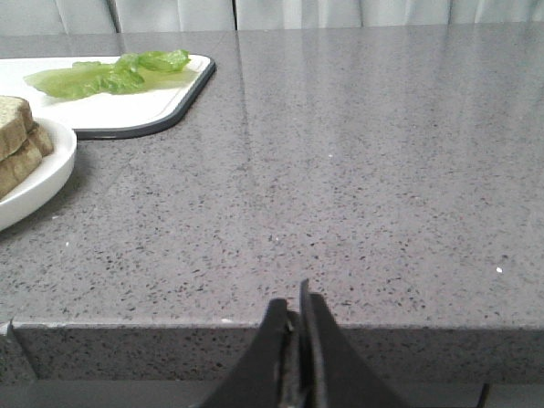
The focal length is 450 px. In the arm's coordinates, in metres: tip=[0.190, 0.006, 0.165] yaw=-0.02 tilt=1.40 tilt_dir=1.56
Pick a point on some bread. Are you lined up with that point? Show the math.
Bread: at (25, 141)
Spot straight below the gripper: below the picture
Offset right in the picture ≈ -0.188 m
Offset up in the picture ≈ 0.209 m
Picture right, in the arm's axes = (cos(yaw), sin(yaw)) = (cos(-0.02), sin(-0.02)) = (1.000, -0.020)
Picture up, in the arm's axes = (-sin(yaw), cos(yaw)) = (0.020, 1.000)
Move = offset right × picture right + offset up × picture up = -0.188 × (1.000, -0.020) + 0.209 × (0.020, 1.000) = (-0.184, 0.213) m
Goal = tip + move = (0.190, 0.006) + (-0.184, 0.213) = (0.006, 0.219) m
Distance to move = √((-0.184)² + 0.213²) = 0.281 m
Lined up (within 0.02 m)? 0.281 ≥ 0.02, so no
